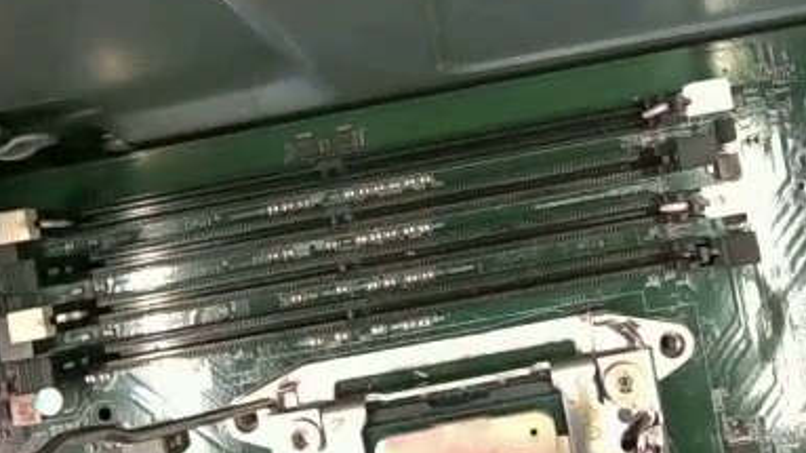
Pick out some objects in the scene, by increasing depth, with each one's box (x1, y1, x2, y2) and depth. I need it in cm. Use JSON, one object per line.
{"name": "black RAM slot", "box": [103, 232, 758, 371], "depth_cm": 16.2}
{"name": "cylindrical capacitor", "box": [32, 386, 67, 419], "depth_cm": 17.8}
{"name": "black RAM slot", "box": [82, 107, 642, 228], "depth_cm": 17.9}

